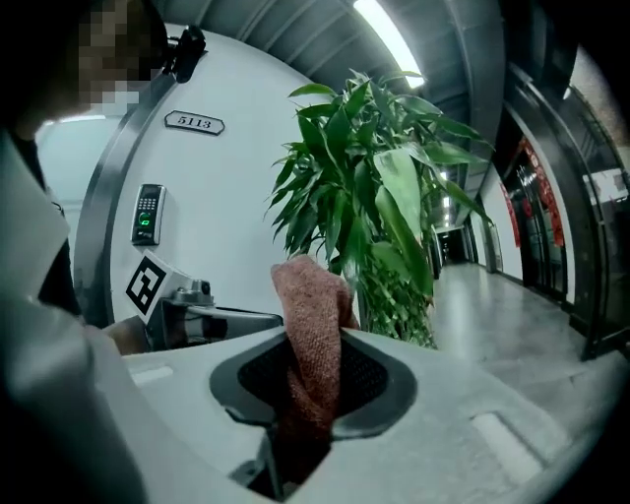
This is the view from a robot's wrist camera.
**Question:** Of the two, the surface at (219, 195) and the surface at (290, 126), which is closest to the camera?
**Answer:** The surface at (219, 195), I think.

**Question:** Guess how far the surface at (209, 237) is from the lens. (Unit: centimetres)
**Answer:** 41.2 centimetres from the camera.

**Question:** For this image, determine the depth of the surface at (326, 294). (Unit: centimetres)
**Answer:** The surface at (326, 294) sits about 9.0 centimetres away.

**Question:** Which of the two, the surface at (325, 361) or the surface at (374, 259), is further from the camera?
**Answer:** Looks like the surface at (374, 259).

